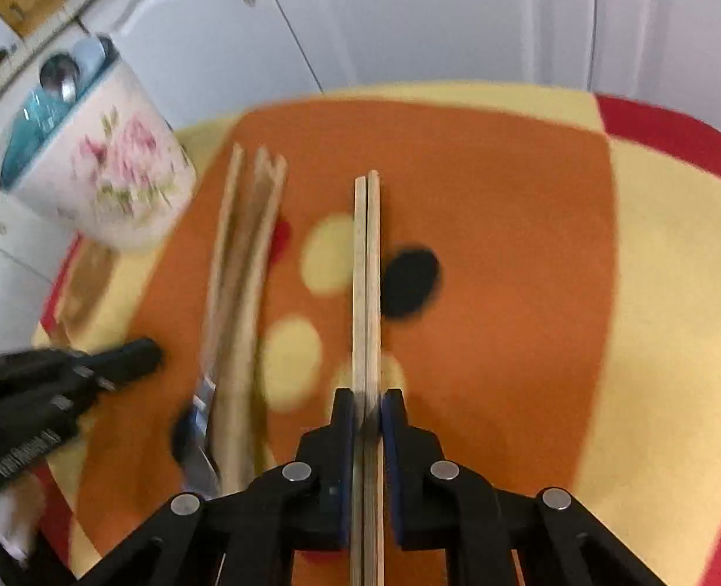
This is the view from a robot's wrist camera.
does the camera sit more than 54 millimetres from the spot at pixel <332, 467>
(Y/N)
Y
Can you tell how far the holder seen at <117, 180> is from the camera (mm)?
174 millimetres
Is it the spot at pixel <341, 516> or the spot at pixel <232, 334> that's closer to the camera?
The spot at pixel <341, 516>
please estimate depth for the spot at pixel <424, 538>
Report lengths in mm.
63 millimetres
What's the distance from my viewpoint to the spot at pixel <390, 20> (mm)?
406 millimetres
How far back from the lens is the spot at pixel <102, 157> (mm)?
158 millimetres
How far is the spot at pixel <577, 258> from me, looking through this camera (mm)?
134 millimetres
